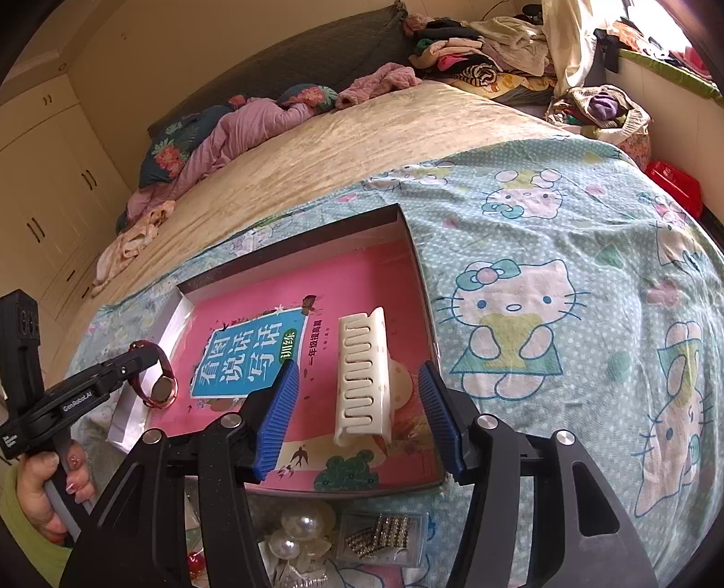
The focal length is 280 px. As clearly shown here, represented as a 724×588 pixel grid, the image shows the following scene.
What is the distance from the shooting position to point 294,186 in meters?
0.502

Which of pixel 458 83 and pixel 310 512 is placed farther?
pixel 458 83

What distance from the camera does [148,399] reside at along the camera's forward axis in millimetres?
190

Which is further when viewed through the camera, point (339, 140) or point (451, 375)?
point (339, 140)

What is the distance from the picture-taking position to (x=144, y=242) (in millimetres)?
808

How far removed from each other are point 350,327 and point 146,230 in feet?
3.725

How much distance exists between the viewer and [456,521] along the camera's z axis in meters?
0.101

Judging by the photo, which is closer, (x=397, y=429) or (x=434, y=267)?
(x=397, y=429)

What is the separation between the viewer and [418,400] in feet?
0.498

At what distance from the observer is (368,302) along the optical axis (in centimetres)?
22.1

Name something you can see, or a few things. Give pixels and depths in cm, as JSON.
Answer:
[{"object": "Hello Kitty sheet", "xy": [542, 294], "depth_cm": 16.5}]

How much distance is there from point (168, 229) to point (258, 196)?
479 millimetres

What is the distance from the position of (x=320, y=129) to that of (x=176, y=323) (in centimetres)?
86.1

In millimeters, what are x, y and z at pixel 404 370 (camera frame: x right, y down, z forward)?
(27, 47, 168)

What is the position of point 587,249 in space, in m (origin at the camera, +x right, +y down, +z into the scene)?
(0.184, -0.037, 0.172)

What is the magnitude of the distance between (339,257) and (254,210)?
30.9cm

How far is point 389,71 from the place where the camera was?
1.120 m

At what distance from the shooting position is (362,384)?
131 millimetres
